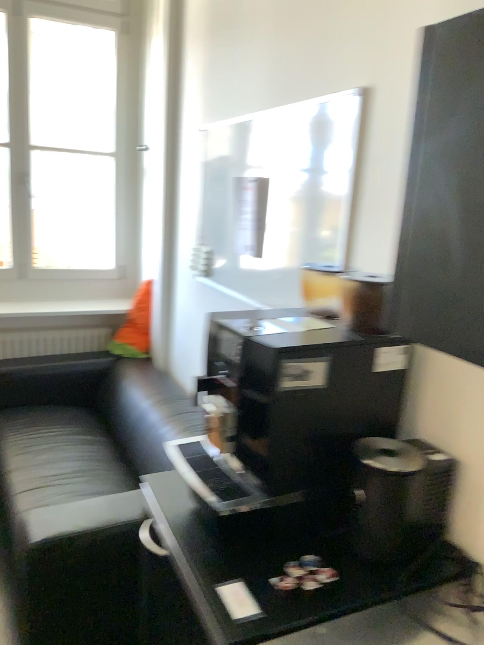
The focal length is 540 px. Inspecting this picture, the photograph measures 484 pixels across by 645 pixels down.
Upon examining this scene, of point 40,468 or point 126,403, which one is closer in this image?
point 40,468

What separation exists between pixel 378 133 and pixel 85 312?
235 cm

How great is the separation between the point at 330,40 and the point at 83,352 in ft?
8.00

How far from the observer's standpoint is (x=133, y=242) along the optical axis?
3547mm

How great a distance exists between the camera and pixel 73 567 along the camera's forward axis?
158 centimetres

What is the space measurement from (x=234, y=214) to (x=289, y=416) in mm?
1130

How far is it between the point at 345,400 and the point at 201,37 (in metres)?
1.93

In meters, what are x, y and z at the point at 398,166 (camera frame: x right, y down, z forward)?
(0.37, -0.35, 1.27)

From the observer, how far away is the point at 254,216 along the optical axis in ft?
6.29

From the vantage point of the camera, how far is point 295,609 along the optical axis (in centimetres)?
97

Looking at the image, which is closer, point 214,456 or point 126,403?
point 214,456

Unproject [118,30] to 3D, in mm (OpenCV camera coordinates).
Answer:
(-738, -1718, 3246)

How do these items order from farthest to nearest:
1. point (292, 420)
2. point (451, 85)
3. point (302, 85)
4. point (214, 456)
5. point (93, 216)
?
point (93, 216)
point (302, 85)
point (214, 456)
point (292, 420)
point (451, 85)

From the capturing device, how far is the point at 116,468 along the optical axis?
2.41 metres

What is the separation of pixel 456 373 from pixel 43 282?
284 cm

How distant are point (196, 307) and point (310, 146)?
110 centimetres

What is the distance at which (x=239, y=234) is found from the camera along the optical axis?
203cm

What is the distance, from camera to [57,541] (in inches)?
61.0

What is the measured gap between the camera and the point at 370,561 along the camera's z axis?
1.09 meters

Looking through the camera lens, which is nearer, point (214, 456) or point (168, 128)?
point (214, 456)

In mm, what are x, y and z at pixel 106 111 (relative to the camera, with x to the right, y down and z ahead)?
(-838, -1270, 3344)

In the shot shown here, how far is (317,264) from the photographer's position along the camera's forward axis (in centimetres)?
158

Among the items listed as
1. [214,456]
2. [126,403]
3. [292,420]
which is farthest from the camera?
[126,403]
